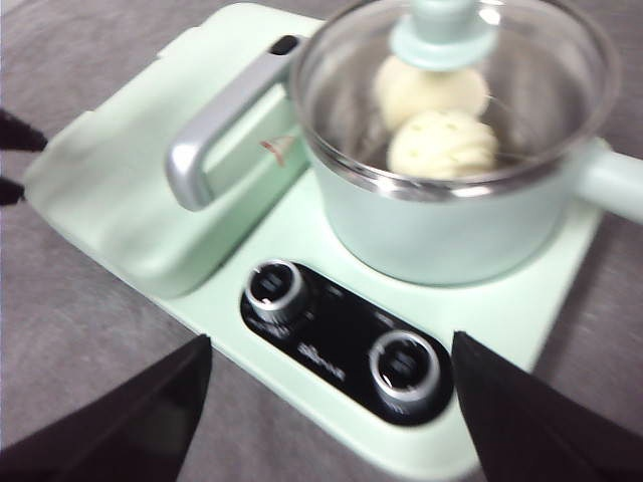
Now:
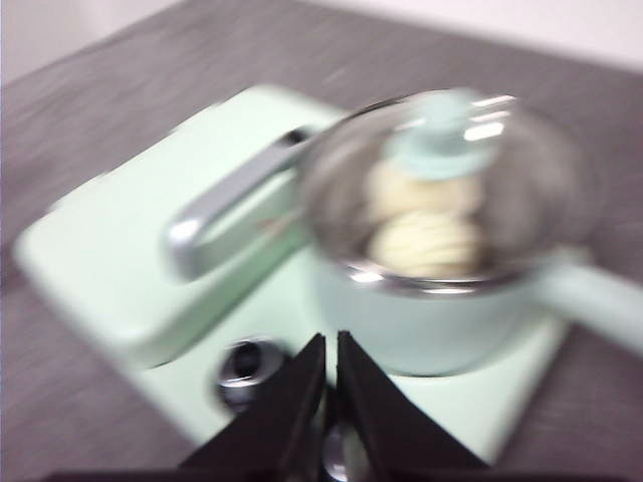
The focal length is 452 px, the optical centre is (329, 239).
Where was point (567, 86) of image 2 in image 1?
out of view
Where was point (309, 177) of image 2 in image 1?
[313, 85]
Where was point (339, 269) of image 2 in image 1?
[352, 182]
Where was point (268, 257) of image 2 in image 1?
[277, 180]
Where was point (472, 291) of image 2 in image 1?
[498, 189]
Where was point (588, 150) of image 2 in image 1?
[613, 40]
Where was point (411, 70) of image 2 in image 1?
out of view
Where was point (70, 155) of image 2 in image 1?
[62, 95]
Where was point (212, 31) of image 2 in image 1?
out of view
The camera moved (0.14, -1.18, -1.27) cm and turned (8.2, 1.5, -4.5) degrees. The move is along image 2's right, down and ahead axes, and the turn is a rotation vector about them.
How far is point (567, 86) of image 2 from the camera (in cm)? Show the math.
Same point in image 1: out of view, so can't triangulate
Estimated depth ≈ 55.4 cm
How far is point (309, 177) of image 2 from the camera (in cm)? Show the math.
Same point in image 1: (313, 85)
Lens distortion: small
Corrected for the turn = (313, 85) rotated by (-8.2, -1.5, 4.5) degrees = (311, 153)
Parallax in y = 153 - 177 = -24 px
Pixels from centre = 153 - 239 = -86 px
Depth = (focal length · move down - pixels from centre · move ahead) / parallax = (452 · (-1.18) - (-86) · (-1.27)) / (-24) = (-533.36 - 109.22) / (-24) = -642.58 / (-24) = 26.8 cm
